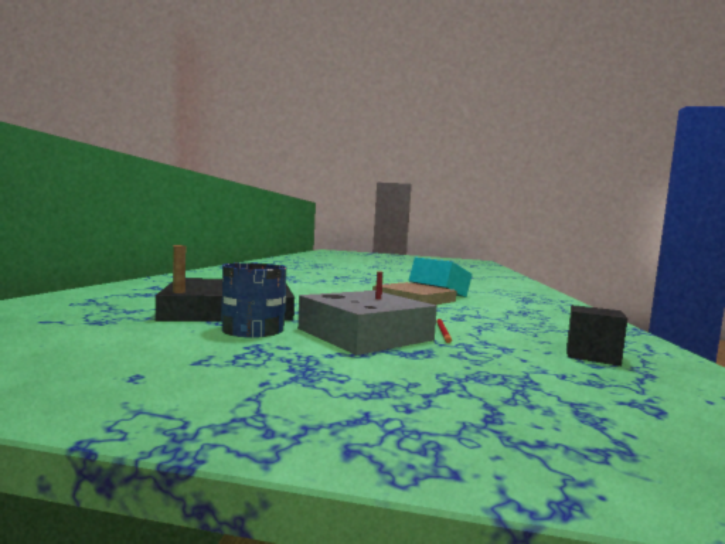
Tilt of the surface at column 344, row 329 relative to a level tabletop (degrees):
90°
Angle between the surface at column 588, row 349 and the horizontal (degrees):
90°
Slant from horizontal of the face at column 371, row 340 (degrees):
90°
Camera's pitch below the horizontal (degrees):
6°
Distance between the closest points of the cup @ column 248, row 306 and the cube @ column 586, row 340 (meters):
0.296 m
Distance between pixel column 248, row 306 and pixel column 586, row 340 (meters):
0.339 m
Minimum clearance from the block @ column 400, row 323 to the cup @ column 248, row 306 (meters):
0.015 m
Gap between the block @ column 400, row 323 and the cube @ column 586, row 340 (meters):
0.133 m
